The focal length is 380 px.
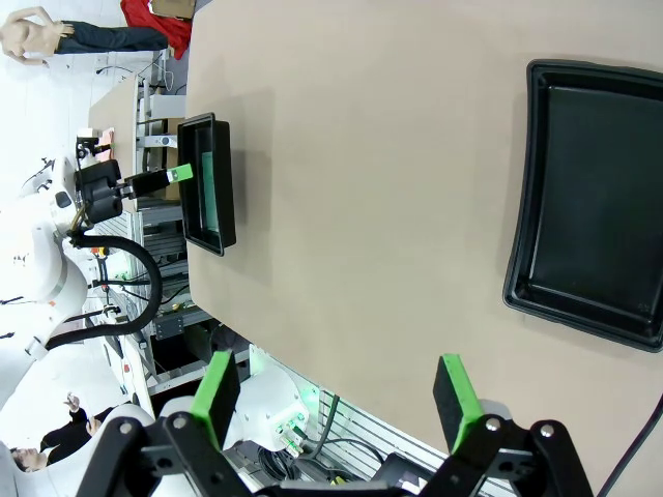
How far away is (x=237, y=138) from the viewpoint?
0.528 metres

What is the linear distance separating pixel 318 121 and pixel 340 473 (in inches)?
26.80

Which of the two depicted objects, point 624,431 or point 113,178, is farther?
point 113,178

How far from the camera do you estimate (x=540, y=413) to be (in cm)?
28.1

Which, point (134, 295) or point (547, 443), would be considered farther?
point (134, 295)

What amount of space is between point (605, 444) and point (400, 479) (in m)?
0.403

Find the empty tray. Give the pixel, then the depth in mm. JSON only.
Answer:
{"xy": [601, 207], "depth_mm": 225}

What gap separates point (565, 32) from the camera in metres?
0.213

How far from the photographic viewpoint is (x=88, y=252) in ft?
6.303

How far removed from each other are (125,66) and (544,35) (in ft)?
10.908

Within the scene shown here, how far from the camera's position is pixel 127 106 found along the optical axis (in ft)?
4.325

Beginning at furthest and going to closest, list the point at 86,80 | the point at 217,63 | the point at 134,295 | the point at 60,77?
the point at 86,80 > the point at 60,77 > the point at 134,295 > the point at 217,63

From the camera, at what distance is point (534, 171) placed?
0.775 feet

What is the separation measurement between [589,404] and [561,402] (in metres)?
0.027

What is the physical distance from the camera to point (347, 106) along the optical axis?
37.9 cm

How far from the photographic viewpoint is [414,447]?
1.849 feet

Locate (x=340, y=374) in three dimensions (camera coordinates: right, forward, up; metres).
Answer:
(0.012, 0.456, -0.148)

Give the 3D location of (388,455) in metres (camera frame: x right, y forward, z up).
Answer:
(0.104, 0.594, -0.354)
